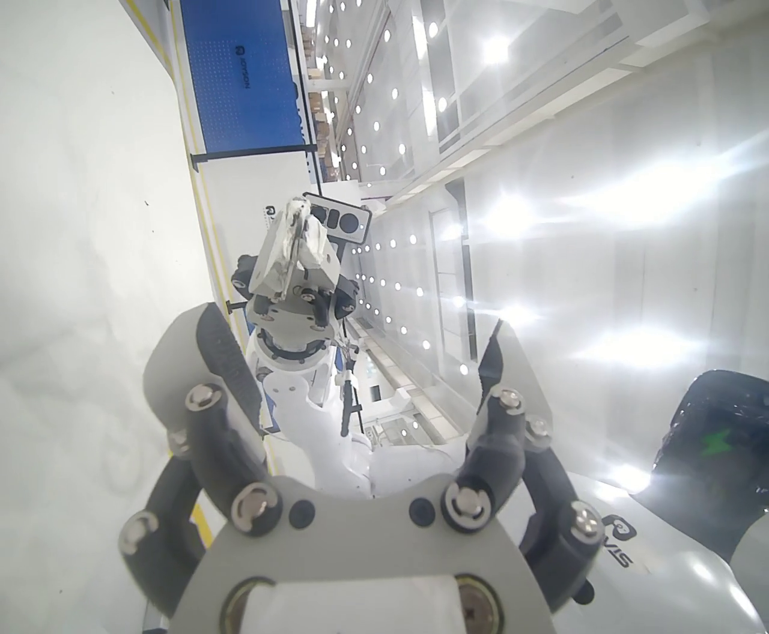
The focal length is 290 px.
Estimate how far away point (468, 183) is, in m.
5.00
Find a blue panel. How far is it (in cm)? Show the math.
Position in the image: (240, 71)
Edge pixels: (192, 80), (289, 64)
Apparent span = √((289 - 192)² + (80 - 64)²) = 98 px
Actual span ≈ 88.7 cm
Distance = focal length · actual span / apparent span = 290 · 88.7 / 98 = 262.5 cm
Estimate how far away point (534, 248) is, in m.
4.26
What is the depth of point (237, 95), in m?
2.52
